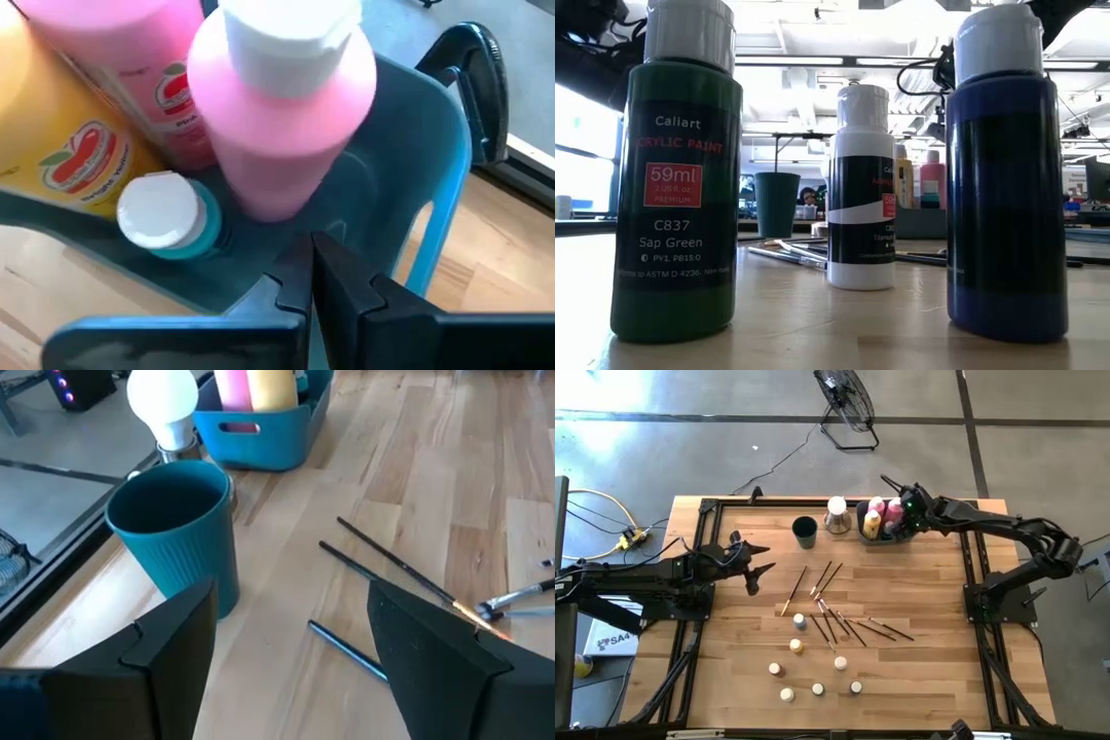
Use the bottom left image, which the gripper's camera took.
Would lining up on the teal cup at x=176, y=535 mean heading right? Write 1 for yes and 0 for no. 0
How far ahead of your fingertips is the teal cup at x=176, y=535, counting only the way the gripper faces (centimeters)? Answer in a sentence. The remaining forward travel before the fingers are even with the teal cup at x=176, y=535 is 10.3 cm.
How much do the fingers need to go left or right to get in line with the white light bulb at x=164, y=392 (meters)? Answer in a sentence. To be in line with the white light bulb at x=164, y=392, the fingertips should slide 0.091 m to the left.
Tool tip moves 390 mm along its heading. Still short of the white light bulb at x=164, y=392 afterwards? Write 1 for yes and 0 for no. 0
